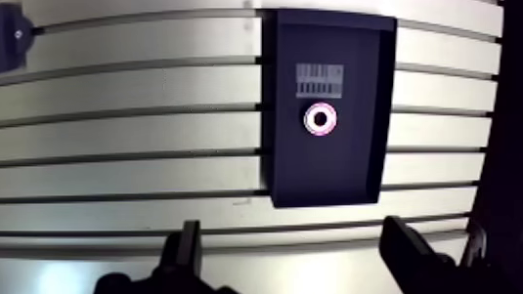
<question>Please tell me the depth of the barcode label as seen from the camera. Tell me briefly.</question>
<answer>Somewhere near 37.1 cm.</answer>
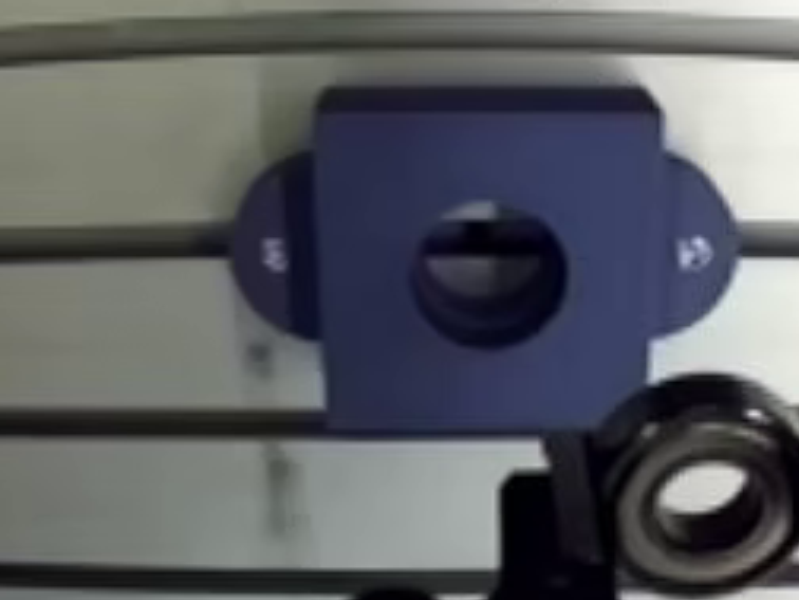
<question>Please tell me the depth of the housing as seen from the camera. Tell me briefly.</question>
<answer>Somewhere near 26.6 cm.</answer>
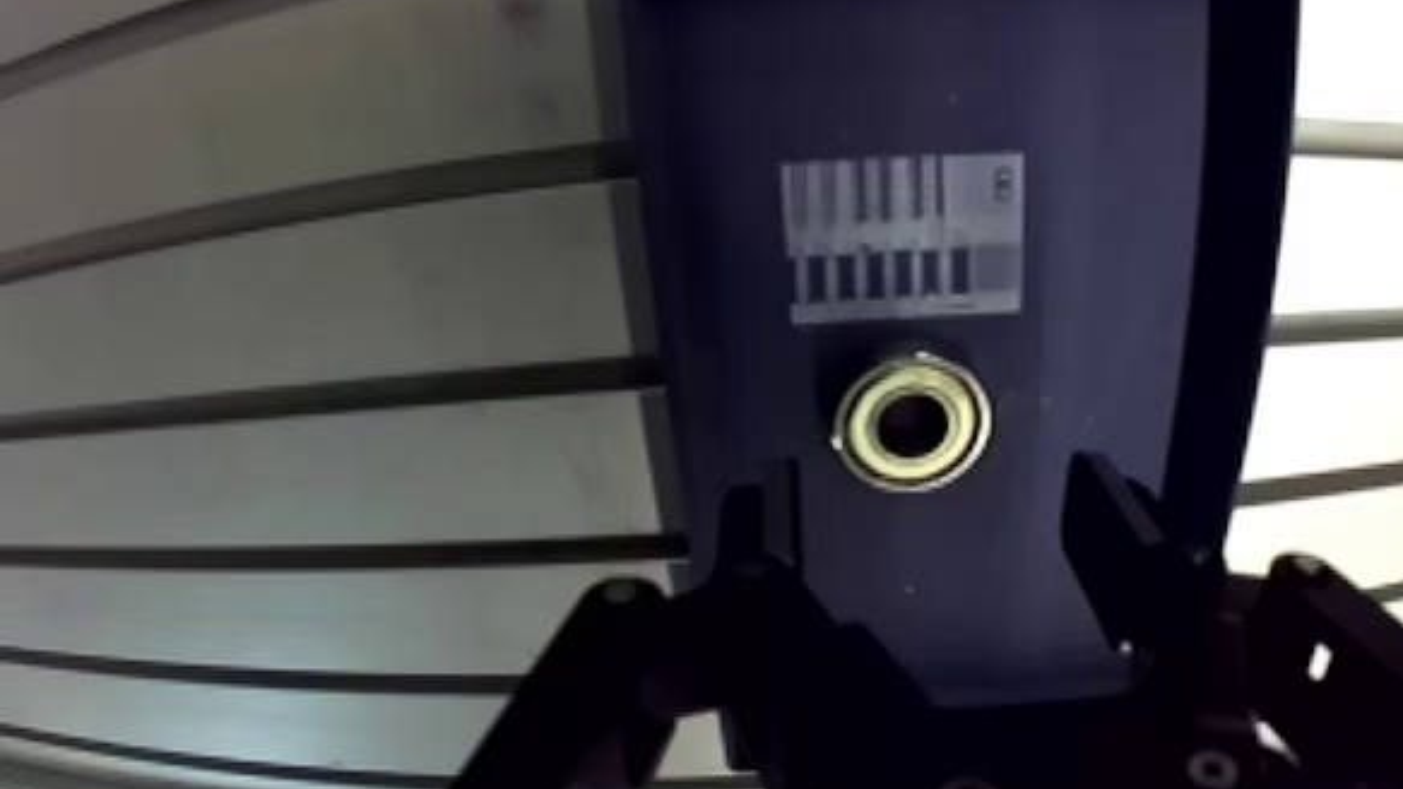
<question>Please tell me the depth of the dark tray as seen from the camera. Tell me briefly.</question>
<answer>Somewhere near 18.7 cm.</answer>
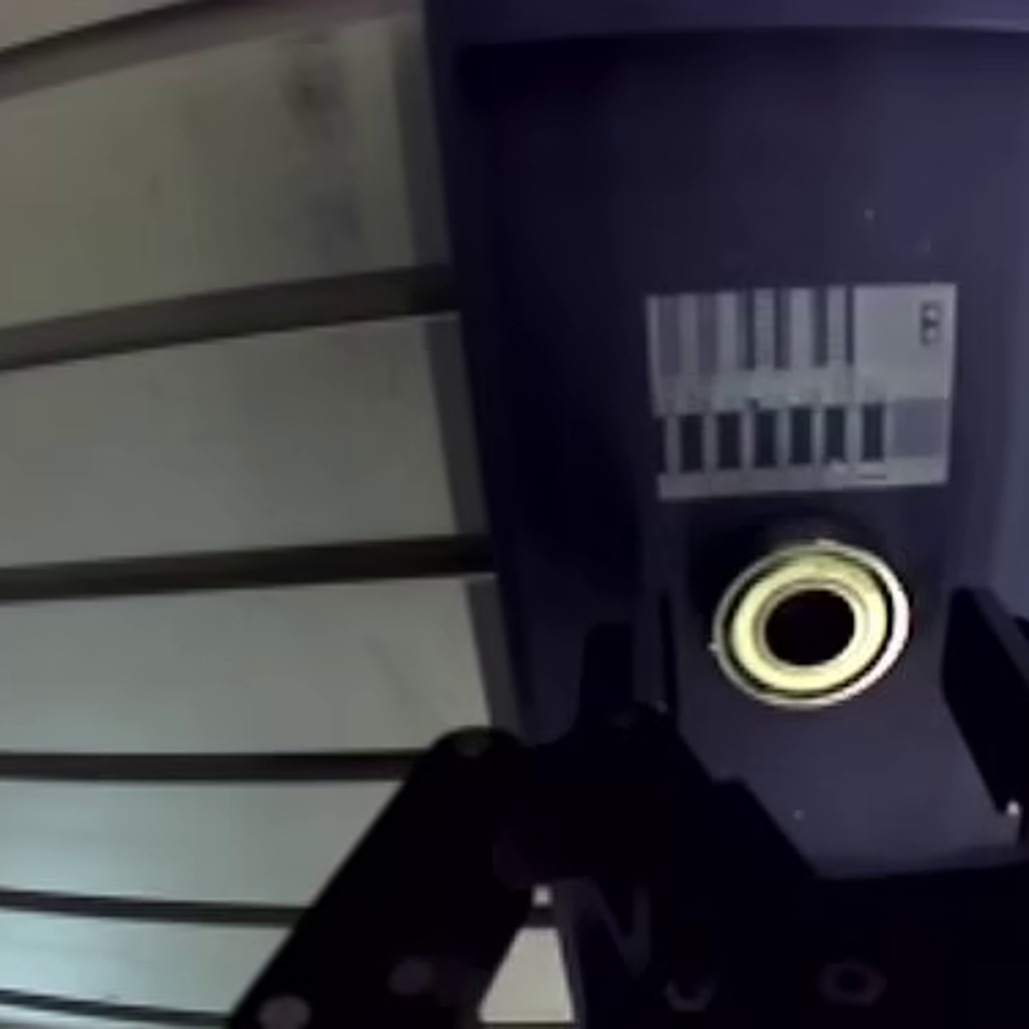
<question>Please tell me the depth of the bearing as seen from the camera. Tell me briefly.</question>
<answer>Somewhere near 18.0 cm.</answer>
